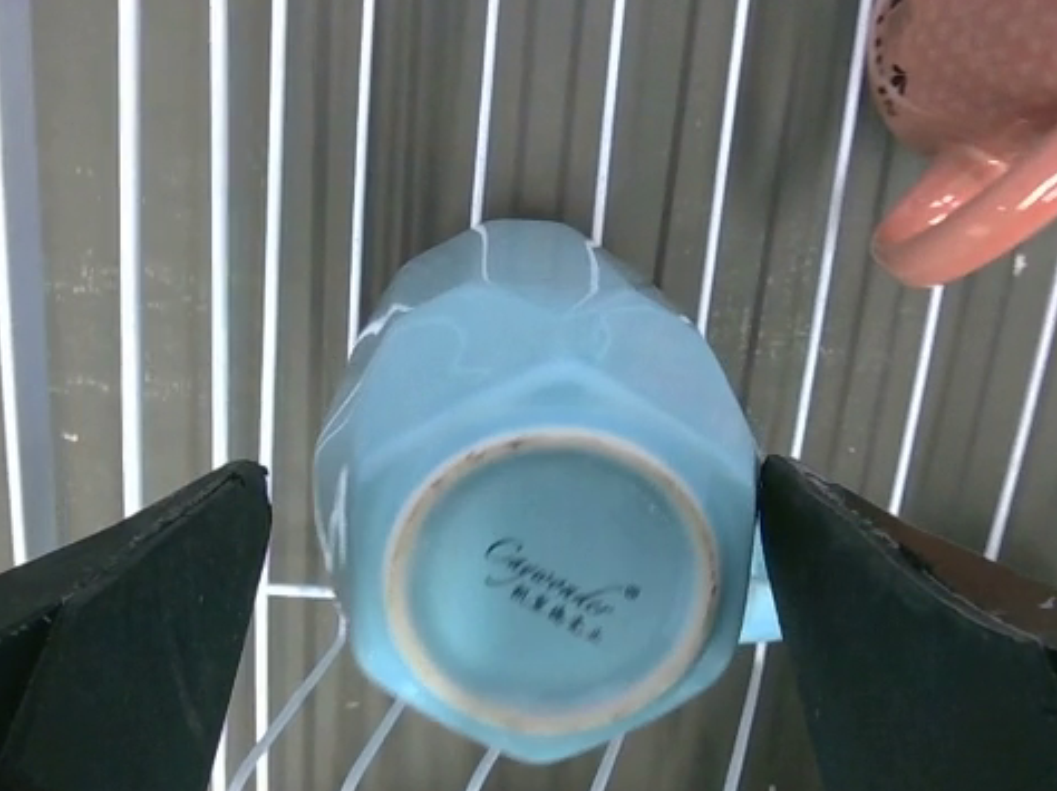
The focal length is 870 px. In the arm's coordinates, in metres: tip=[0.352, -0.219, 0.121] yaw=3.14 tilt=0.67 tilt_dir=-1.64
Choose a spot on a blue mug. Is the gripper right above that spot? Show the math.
Blue mug: pixel (540, 460)
Going straight down, the gripper lands at: (509, 478)
Gap right in the image ≈ 0.003 m
Gap up in the image ≈ 0.013 m
Image right, in the arm's axes = (cos(yaw), sin(yaw)) = (cos(3.14), sin(3.14)) = (-1.000, 0.002)
Image up, in the arm's axes = (-sin(yaw), cos(yaw)) = (-0.002, -1.000)
Move = gap right * image right + gap up * image up = 0.003 * (-1.000, 0.002) + 0.013 * (-0.002, -1.000) = (-0.003, -0.013) m
New position = tip + move = (0.352, -0.219) + (-0.003, -0.013) = (0.349, -0.232) m
Distance to move = sqrt((-0.003)^2 + (-0.013)^2) = 0.013 m
Lined up (within 0.02 m)? 0.013 < 0.02, so yes
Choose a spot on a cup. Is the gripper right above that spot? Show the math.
Cup: pixel (1035, 54)
Going straight down, the gripper lands at: (509, 478)
Gap right in the image ≈ 0.093 m
Gap up in the image ≈ 0.071 m
Image right, in the arm's axes = (cos(yaw), sin(yaw)) = (cos(3.14), sin(3.14)) = (-1.000, 0.002)
Image up, in the arm's axes = (-sin(yaw), cos(yaw)) = (-0.002, -1.000)
Move = gap right * image right + gap up * image up = 0.093 * (-1.000, 0.002) + 0.071 * (-0.002, -1.000) = (-0.093, -0.071) m
New position = tip + move = (0.352, -0.219) + (-0.093, -0.071) = (0.259, -0.290) m
Distance to move = sqrt((-0.093)^2 + (-0.071)^2) = 0.117 m
Lined up (within 0.02 m)? 0.117 >= 0.02, so no
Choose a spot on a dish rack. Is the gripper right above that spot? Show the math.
Dish rack: pixel (241, 789)
Going straight down, the gripper lands at: (509, 478)
Gap right in the image ≈ -0.084 m
Gap up in the image ≈ -0.142 m
Image right, in the arm's axes = (cos(yaw), sin(yaw)) = (cos(3.14), sin(3.14)) = (-1.000, 0.002)
Image up, in the arm's axes = (-sin(yaw), cos(yaw)) = (-0.002, -1.000)
Move = gap right * image right + gap up * image up = -0.084 * (-1.000, 0.002) + (-0.142) * (-0.002, -1.000) = (0.084, 0.142) m
New position = tip + move = (0.352, -0.219) + (0.084, 0.142) = (0.436, -0.077) m
Distance to move = sqrt(0.084^2 + 0.142^2) = 0.165 m
Lined up (within 0.02 m)? 0.165 >= 0.02, so no
